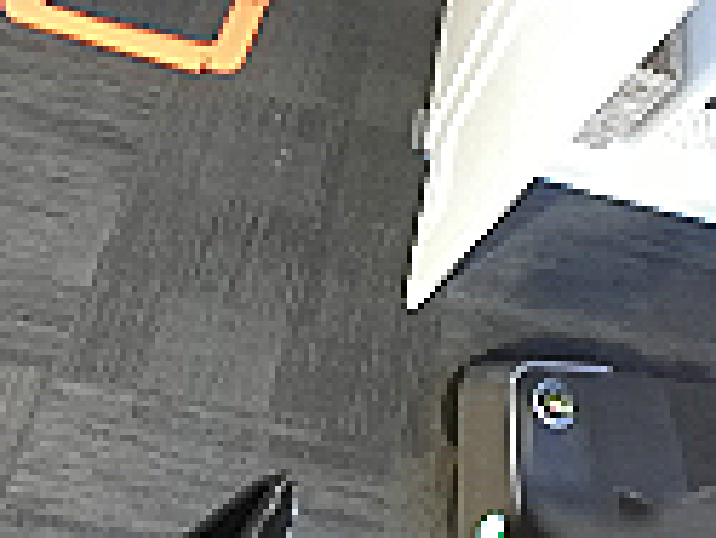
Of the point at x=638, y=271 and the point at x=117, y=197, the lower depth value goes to the point at x=117, y=197.
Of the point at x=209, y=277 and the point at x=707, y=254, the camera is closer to the point at x=209, y=277.
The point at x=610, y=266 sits 1.046 meters from the camera.
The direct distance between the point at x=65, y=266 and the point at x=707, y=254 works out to 1.261 meters.
